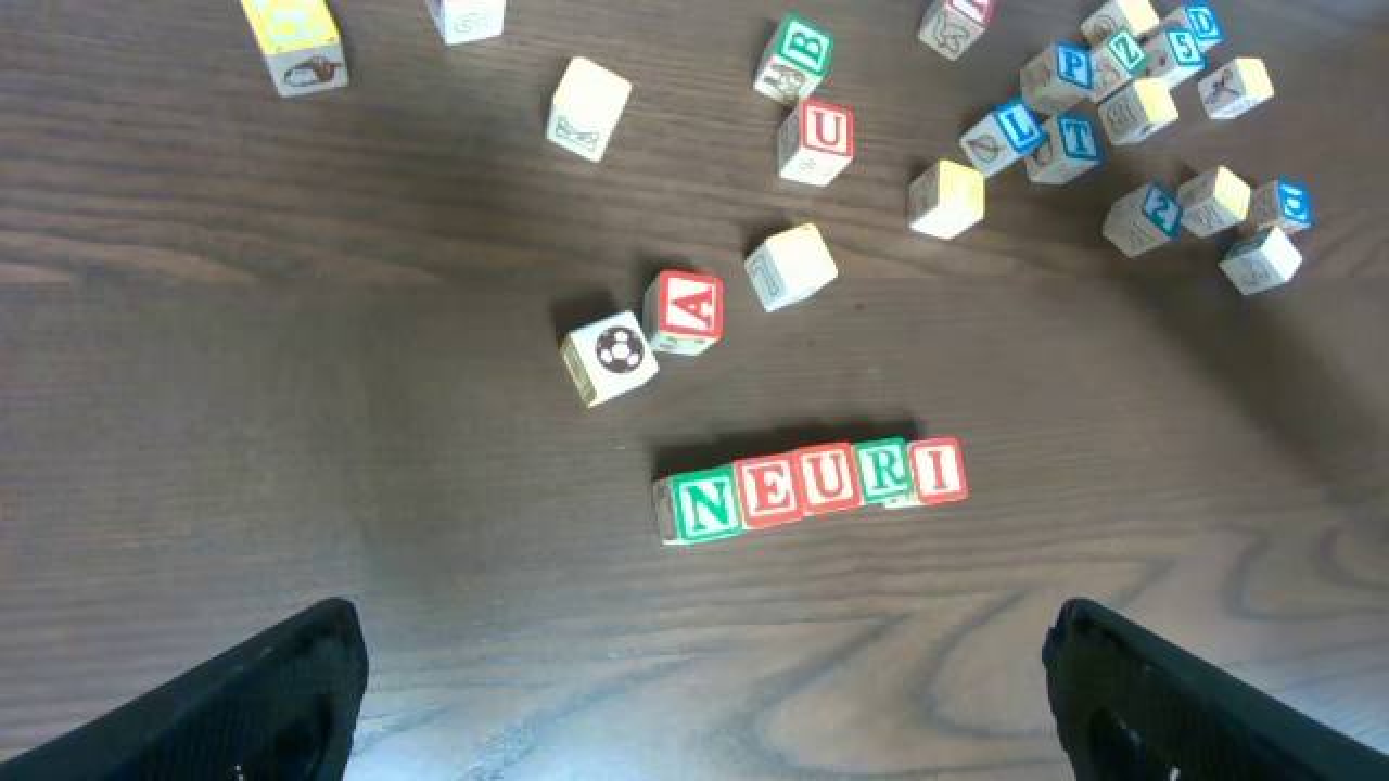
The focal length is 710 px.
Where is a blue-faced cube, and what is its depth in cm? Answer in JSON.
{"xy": [1064, 159], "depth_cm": 42.7}
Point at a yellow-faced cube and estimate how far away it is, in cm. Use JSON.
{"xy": [947, 187], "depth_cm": 38.5}
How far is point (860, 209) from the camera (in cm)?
40.0
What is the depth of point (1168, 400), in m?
0.448
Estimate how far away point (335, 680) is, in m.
0.090
